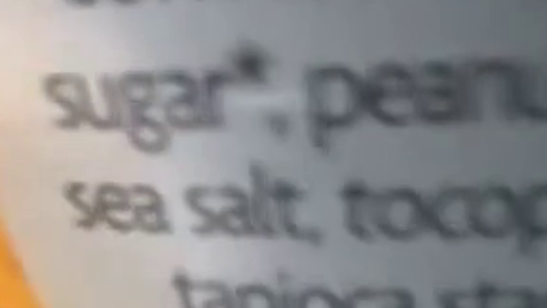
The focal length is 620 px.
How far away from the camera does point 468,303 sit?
0.145 ft

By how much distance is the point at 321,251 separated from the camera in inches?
1.77

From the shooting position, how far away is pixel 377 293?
4.5 cm

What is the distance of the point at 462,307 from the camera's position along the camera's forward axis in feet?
0.146

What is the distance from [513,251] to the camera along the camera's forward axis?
0.140 ft
